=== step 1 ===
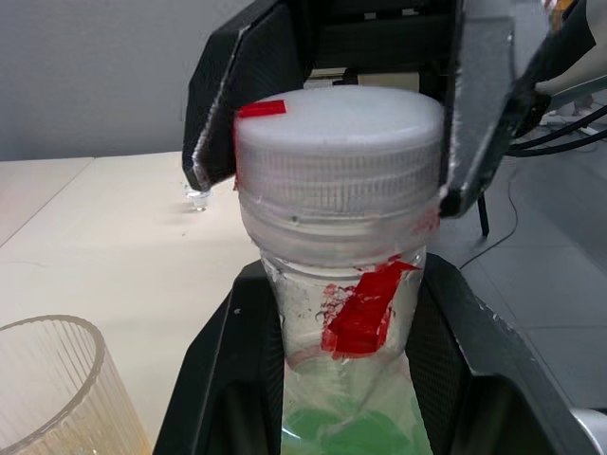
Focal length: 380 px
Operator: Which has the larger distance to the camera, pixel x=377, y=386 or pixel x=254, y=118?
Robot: Pixel x=377, y=386
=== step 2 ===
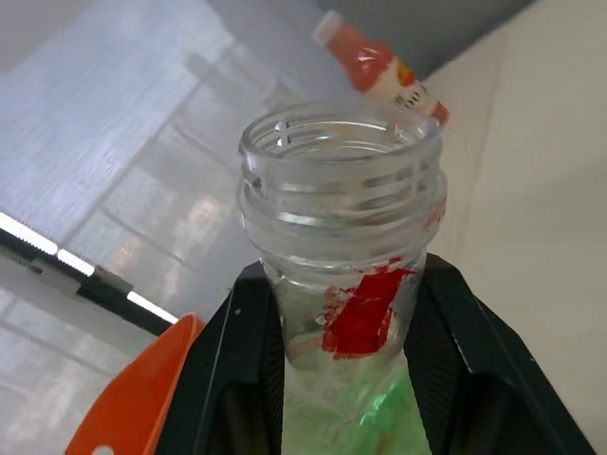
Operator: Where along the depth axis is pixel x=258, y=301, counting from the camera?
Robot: 7.0 cm
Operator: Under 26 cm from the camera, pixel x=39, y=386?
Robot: No
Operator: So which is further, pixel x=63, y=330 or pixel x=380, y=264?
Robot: Pixel x=63, y=330
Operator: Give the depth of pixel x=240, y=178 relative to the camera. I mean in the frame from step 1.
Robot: 6.3 cm
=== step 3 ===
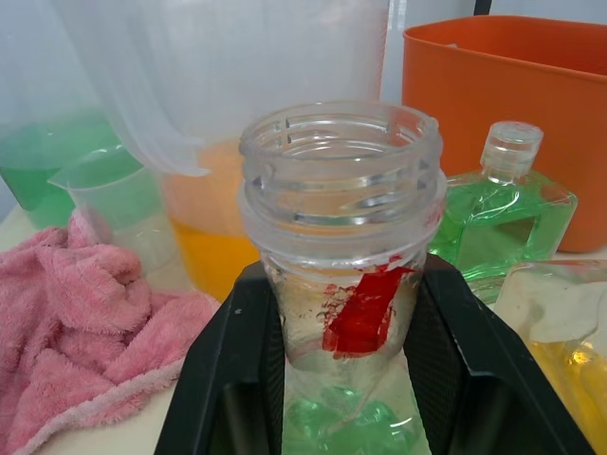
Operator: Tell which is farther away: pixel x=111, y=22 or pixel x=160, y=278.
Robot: Pixel x=160, y=278
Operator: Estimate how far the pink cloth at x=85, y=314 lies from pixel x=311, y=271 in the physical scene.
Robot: 22.6 cm
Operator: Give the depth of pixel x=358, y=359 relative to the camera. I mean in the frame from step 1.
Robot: 7.2 cm
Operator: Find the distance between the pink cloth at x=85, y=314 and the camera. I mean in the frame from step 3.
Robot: 23.5 cm
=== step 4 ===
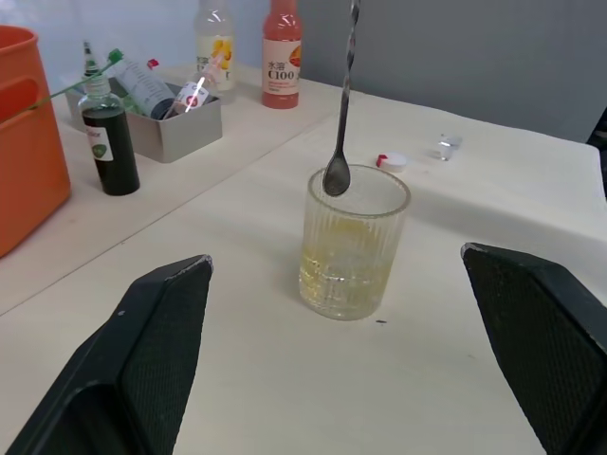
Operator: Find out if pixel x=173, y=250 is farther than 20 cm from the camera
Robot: Yes
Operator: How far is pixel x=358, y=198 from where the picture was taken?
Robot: 27.8 cm
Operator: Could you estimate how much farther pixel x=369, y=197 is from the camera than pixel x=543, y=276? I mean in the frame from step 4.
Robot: 20.3 cm
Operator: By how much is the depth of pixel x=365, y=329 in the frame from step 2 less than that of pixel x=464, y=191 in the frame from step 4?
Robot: 37.0 cm
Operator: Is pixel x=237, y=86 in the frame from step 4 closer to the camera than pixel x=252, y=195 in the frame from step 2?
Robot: No
